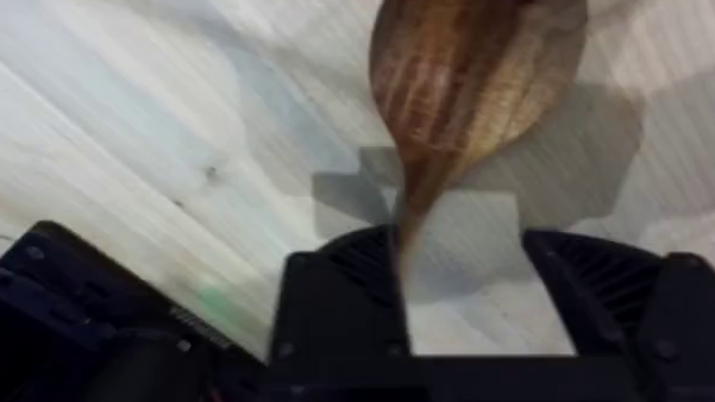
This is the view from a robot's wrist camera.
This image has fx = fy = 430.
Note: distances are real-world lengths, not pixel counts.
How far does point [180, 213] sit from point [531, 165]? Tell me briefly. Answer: Looks like 164 mm.
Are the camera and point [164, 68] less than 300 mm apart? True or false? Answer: True.
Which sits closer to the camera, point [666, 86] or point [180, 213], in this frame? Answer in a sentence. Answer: I'd say point [666, 86].
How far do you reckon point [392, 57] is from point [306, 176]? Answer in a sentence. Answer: It's about 68 mm.
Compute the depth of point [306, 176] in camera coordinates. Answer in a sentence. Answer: It's roughly 195 mm from the lens.
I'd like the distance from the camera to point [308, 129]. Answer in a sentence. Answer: I'd estimate 181 mm.
